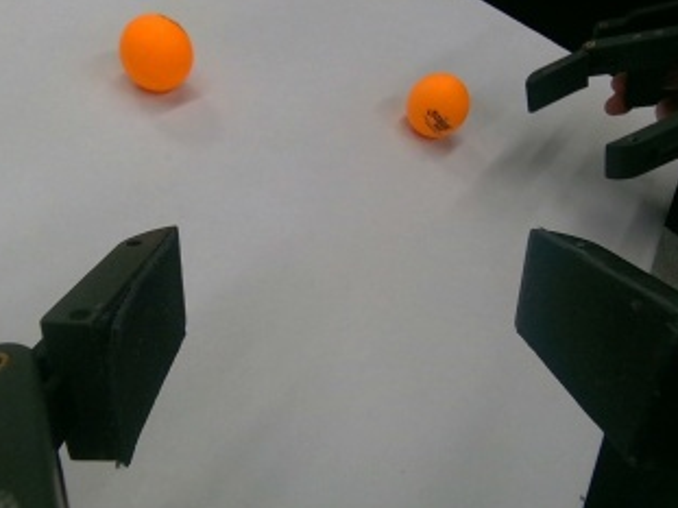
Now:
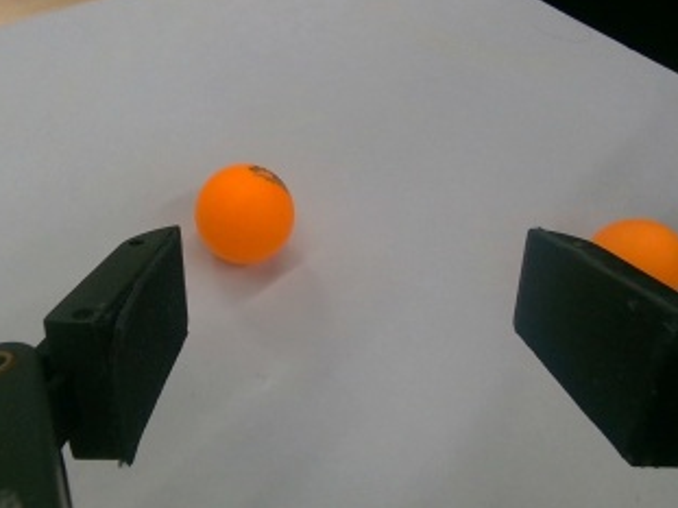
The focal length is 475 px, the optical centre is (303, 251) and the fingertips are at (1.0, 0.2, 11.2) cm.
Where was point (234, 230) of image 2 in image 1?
[150, 63]
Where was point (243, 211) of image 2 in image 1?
[157, 49]
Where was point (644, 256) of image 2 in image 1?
[440, 97]
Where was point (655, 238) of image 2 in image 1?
[447, 85]
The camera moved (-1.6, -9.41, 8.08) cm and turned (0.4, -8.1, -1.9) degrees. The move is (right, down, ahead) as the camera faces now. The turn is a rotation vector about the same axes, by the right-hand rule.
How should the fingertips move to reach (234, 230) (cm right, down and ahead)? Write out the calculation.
Match in image 1: (150, 63)
Lens distortion: small
Corrected for the turn = (150, 63) rotated by (-0.4, 8.1, 1.9) degrees = (228, 69)
Disparity in y = 69 - 230 = -161 px
Pixels from centre = 69 - 251 = -182 px
Depth = (focal length × move down - pixels from centre × move ahead) / disparity = (475 × (-9.41) - (-182) × 8.08) / (-161) = (-4469.75 - (-1470.56)) / (-161) = -2999.19 / (-161) = 18.6 cm
Right of the camera = (x - centre x) × depth / focal length = (234 - 303) × 18.6 / 475 = -2.7 cm
Down from the camera = (y - centre y) × depth / focal length = (230 - 251) × 18.6 / 475 = -0.8 cm
From the fingertips = (right, down, depth) - fingertips = (-2.7, -0.8, 18.6) - (1.0, 0.2, 11.2) = (-3.7, -1.0, 7.4) cm
Is that point where the fingertips would close? no
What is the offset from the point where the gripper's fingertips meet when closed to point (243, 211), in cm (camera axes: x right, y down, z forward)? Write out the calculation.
Match in image 1: (157, 49)
Lens distortion: small
Corrected for the turn = (157, 49) rotated by (-0.4, 8.1, 1.9) degrees = (235, 56)
Disparity in y = 56 - 211 = -155 px
Pixels from centre = 56 - 251 = -195 px
Depth = (focal length × move down - pixels from centre × move ahead) / disparity = (475 × (-9.41) - (-195) × 8.08) / (-155) = (-4469.75 - (-1575.6)) / (-155) = -2894.15 / (-155) = 18.7 cm
Right of the camera = (x - centre x) × depth / focal length = (243 - 303) × 18.7 / 475 = -2.4 cm
Down from the camera = (y - centre y) × depth / focal length = (211 - 251) × 18.7 / 475 = -1.6 cm
From the fingertips = (right, down, depth) - fingertips = (-2.4, -1.6, 18.7) - (1.0, 0.2, 11.2) = (-3.4, -1.8, 7.5) cm
Is that point where the fingertips would close? no
